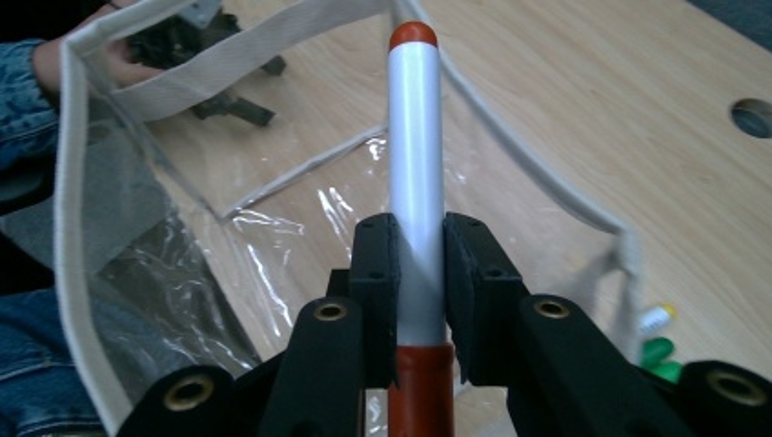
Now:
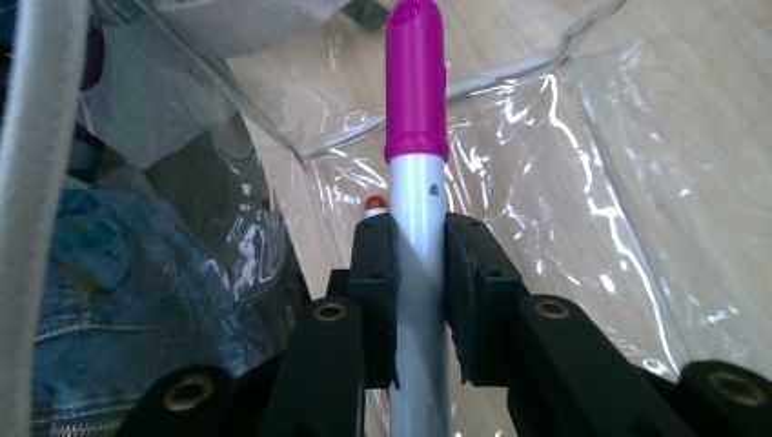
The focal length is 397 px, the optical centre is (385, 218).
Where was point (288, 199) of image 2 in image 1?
[213, 251]
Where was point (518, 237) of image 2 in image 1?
hidden
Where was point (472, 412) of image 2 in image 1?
hidden
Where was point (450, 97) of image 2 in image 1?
[322, 160]
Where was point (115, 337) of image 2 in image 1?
[72, 372]
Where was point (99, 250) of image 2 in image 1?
[53, 320]
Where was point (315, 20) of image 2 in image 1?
[203, 102]
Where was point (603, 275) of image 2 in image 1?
hidden
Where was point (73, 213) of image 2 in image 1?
[27, 302]
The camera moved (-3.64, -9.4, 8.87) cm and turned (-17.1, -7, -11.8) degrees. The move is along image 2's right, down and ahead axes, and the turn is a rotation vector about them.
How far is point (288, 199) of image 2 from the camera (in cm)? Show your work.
Same point in image 1: (213, 251)
Lens distortion: small
Corrected for the turn = (213, 251) rotated by (17.1, 7, 11.8) degrees = (273, 102)
Parallax in y = 102 - 199 = -97 px
Pixels from centre = 102 - 218 = -116 px
Depth = (focal length * move down - pixels from centre * move ahead) / parallax = (397 * (-9.4) - (-116) * 8.87) / (-97) = (-3731.8 - (-1028.92)) / (-97) = -2702.88 / (-97) = 27.9 cm
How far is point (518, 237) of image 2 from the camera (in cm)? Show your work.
Same point in image 1: hidden, so can't triangulate
Depth ~ 26.1 cm
